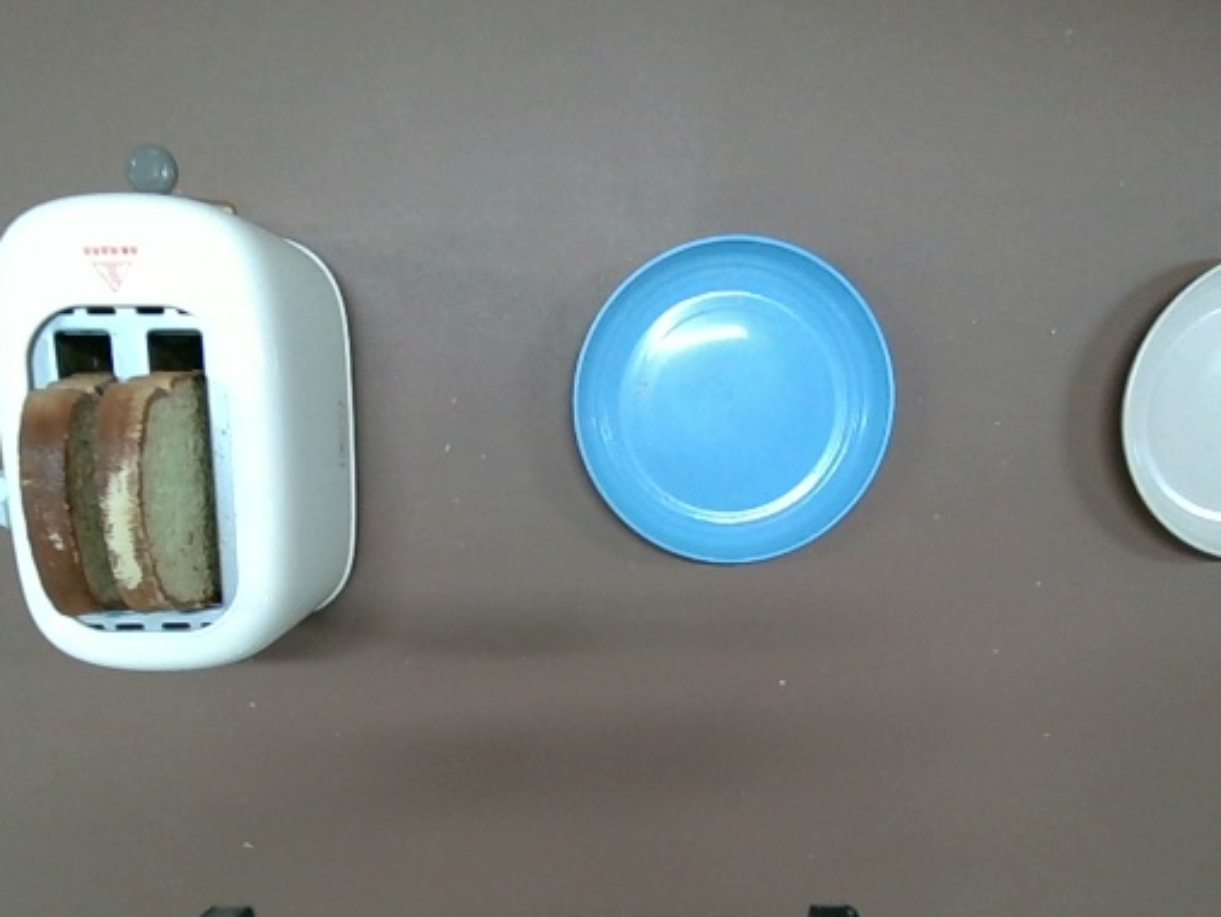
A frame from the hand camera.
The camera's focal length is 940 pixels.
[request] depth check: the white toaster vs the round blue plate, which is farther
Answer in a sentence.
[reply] Comparing the white toaster with the round blue plate, the object at greater depth is the round blue plate.
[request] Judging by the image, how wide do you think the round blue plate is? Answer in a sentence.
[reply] To fit around the round blue plate, the fingers should spread 19.7 centimetres.
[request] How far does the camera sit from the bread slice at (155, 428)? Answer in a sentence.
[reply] Along the camera's viewing axis, the bread slice at (155, 428) is 39.0 centimetres out.
